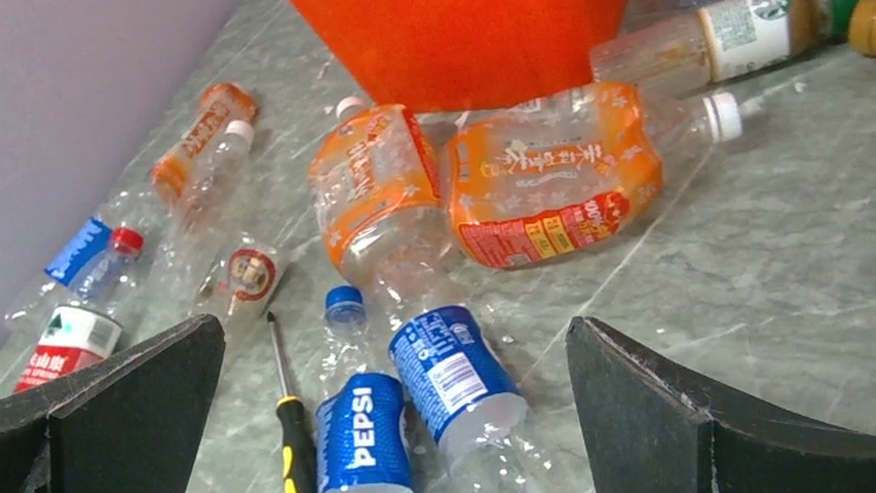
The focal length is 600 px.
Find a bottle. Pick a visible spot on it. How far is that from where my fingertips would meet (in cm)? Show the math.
Where the fingertips would meet: pixel (393, 329), depth ≈ 14.9 cm
Bottle: pixel (709, 46), depth ≈ 41.0 cm
Forward = object depth − fingertip depth = 41.0 − 14.9 = 26.1 cm
Right of the fingertips ≈ 20.7 cm
Down from the fingertips ≈ -16.2 cm
Total distance = √(forward² + right² + down²) = √(26.1² + 20.7² + (-16.2)²) = 37.0 cm
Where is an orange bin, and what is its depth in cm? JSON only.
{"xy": [460, 14], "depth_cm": 45.1}
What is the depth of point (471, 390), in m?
0.342
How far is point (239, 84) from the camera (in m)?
0.773
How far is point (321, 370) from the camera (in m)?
0.471
